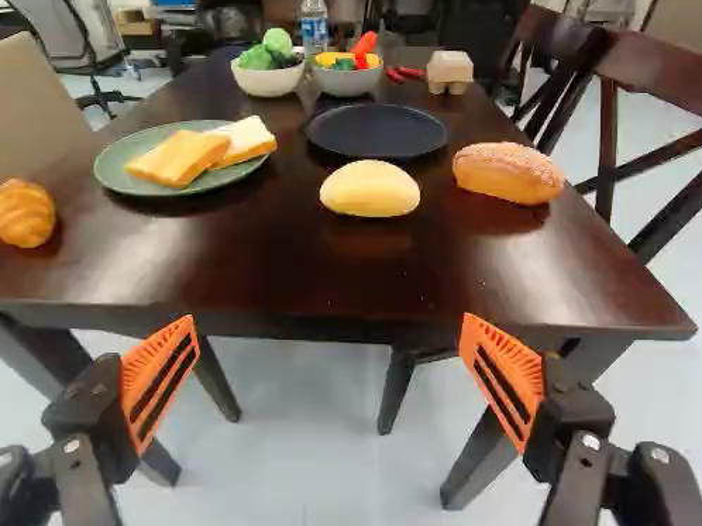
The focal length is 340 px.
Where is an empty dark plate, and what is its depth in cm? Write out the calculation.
Location: (375, 129)
Endpoints: (306, 131), (446, 131)
Apparent size = 446 - 306 = 140 px
True size ~ 24.6 cm
Depth = focal length * true size / apparent size = 340 * 24.6 / 140 = 59.7 cm
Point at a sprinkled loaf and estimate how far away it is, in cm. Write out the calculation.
Location: (508, 172)
Endpoints: (501, 199), (515, 144)
Apparent size = sqrt((515 - 501)**2 + (199 - 144)**2) = 57 px
True size ~ 7.1 cm
Depth = focal length * true size / apparent size = 340 * 7.1 / 57 = 42.4 cm
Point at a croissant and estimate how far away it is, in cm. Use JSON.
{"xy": [19, 213], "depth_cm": 36.1}
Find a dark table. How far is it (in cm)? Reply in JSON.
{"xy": [274, 260], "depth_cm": 35.3}
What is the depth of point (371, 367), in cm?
102.9
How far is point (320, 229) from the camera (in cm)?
39.4
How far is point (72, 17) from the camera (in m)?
1.993
